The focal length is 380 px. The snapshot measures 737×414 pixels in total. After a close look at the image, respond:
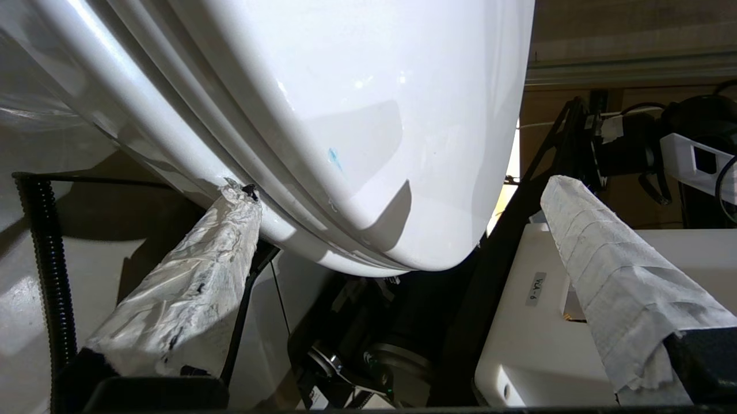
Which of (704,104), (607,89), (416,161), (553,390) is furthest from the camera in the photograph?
(607,89)

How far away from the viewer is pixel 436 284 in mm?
446

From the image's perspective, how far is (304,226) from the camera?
0.519ft

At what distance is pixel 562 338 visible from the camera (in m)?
0.303

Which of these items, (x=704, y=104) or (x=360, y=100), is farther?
(x=704, y=104)

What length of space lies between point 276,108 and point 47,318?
50.9 centimetres

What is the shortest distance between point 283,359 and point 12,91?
1.277ft

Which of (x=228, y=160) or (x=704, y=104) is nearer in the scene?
(x=228, y=160)

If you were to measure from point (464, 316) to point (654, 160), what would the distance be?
392 millimetres

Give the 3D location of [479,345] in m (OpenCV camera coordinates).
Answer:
(0.099, 0.118, 0.333)

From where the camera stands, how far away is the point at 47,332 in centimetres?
44.1

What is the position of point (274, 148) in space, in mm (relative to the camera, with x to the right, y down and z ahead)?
(-29, -20, 116)

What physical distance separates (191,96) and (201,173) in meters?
0.029

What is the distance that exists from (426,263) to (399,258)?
0.093 ft

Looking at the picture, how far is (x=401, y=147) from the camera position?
0.516 feet

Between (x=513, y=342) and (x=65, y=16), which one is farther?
(x=513, y=342)

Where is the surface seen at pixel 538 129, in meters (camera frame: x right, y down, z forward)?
(0.542, -0.270, 1.186)

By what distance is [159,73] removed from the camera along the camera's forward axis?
102 mm

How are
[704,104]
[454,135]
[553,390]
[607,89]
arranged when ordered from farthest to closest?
[607,89] > [704,104] > [553,390] > [454,135]

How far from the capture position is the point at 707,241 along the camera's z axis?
11.90 inches

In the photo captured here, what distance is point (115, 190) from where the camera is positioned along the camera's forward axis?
18.48 inches

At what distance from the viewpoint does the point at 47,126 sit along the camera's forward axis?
41.0 centimetres

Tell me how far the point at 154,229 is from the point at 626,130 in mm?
685
